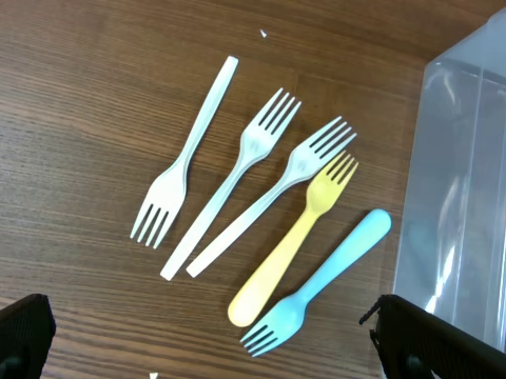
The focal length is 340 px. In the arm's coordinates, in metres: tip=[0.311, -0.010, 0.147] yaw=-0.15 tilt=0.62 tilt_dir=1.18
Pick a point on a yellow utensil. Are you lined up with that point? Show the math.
Yellow utensil: at (329, 182)
Spot straight below the gripper: (177, 267)
Gap right in the picture: about 0.120 m
Gap up in the picture: about 0.067 m
Picture right, in the arm's axes = (cos(yaw), sin(yaw)) = (cos(-0.15), sin(-0.15)) = (0.989, -0.149)
Picture up, in the arm's axes = (-sin(yaw), cos(yaw)) = (0.149, 0.989)
Move = gap right * picture right + gap up * picture up = 0.120 * (0.989, -0.149) + 0.067 * (0.149, 0.989) = (0.129, 0.048) m
Target = tip + move = (0.311, -0.010) + (0.129, 0.048) = (0.440, 0.038) m
Length of the move = sqrt(0.129^2 + 0.048^2) = 0.138 m
Lined up (within 0.02 m)? 0.138 >= 0.02, so no
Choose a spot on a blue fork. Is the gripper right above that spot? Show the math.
Blue fork: at (280, 322)
Spot straight below the gripper: (177, 267)
Gap right in the picture: about 0.075 m
Gap up in the picture: about -0.039 m
Picture right, in the arm's axes = (cos(yaw), sin(yaw)) = (cos(-0.15), sin(-0.15)) = (0.989, -0.149)
Picture up, in the arm's axes = (-sin(yaw), cos(yaw)) = (0.149, 0.989)
Move = gap right * picture right + gap up * picture up = 0.075 * (0.989, -0.149) + (-0.039) * (0.149, 0.989) = (0.068, -0.050) m
Target = tip + move = (0.311, -0.010) + (0.068, -0.050) = (0.379, -0.060) m
Length of the move = sqrt(0.068^2 + (-0.050)^2) = 0.084 m
Lined up (within 0.02 m)? 0.084 >= 0.02, so no
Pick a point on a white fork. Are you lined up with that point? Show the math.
White fork: at (261, 135)
Spot straight below the gripper: (177, 267)
Gap right in the picture: about 0.064 m
Gap up in the picture: about 0.104 m
Picture right, in the arm's axes = (cos(yaw), sin(yaw)) = (cos(-0.15), sin(-0.15)) = (0.989, -0.149)
Picture up, in the arm's axes = (-sin(yaw), cos(yaw)) = (0.149, 0.989)
Move = gap right * picture right + gap up * picture up = 0.064 * (0.989, -0.149) + 0.104 * (0.149, 0.989) = (0.079, 0.093) m
Target = tip + move = (0.311, -0.010) + (0.079, 0.093) = (0.390, 0.083) m
Length of the move = sqrt(0.079^2 + 0.093^2) = 0.122 m
Lined up (within 0.02 m)? 0.122 >= 0.02, so no
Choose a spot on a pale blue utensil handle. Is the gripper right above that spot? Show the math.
Pale blue utensil handle: at (371, 230)
Spot straight below the gripper: (177, 267)
Gap right in the picture: about 0.154 m
Gap up in the picture: about 0.029 m
Picture right, in the arm's axes = (cos(yaw), sin(yaw)) = (cos(-0.15), sin(-0.15)) = (0.989, -0.149)
Picture up, in the arm's axes = (-sin(yaw), cos(yaw)) = (0.149, 0.989)
Move = gap right * picture right + gap up * picture up = 0.154 * (0.989, -0.149) + 0.029 * (0.149, 0.989) = (0.157, 0.006) m
Target = tip + move = (0.311, -0.010) + (0.157, 0.006) = (0.468, -0.004) m
Length of the move = sqrt(0.157^2 + 0.006^2) = 0.157 m
Lined up (within 0.02 m)? 0.157 >= 0.02, so no
